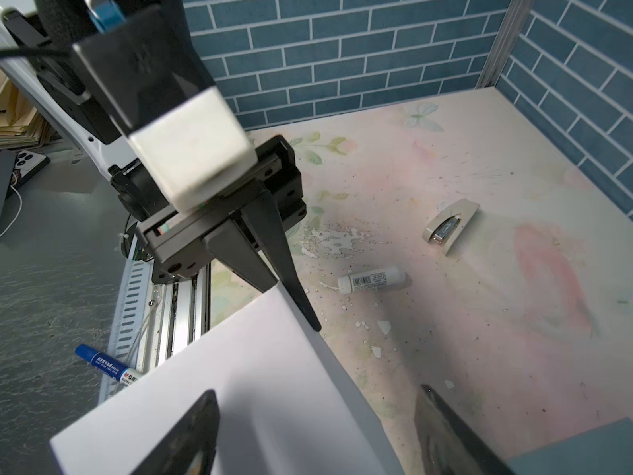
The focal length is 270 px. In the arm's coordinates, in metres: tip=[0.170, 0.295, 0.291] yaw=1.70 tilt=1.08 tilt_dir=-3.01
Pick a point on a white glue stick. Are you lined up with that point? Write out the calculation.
White glue stick: at (376, 278)
Where the gripper would land if lowered straight down: (310, 404)
Gap right in the image ≈ 0.094 m
Gap up in the image ≈ 0.178 m
Image right, in the arm's axes = (cos(yaw), sin(yaw)) = (cos(1.70), sin(1.70)) = (-0.129, 0.992)
Image up, in the arm's axes = (-sin(yaw), cos(yaw)) = (-0.992, -0.129)
Move = gap right · image right + gap up · image up = 0.094 · (-0.129, 0.992) + 0.178 · (-0.992, -0.129) = (-0.189, 0.070) m
New position = tip + move = (0.170, 0.295) + (-0.189, 0.070) = (-0.019, 0.365) m
Length of the move = √((-0.189)² + 0.070²) = 0.202 m
Lined up (within 0.02 m)? 0.202 ≥ 0.02, so no
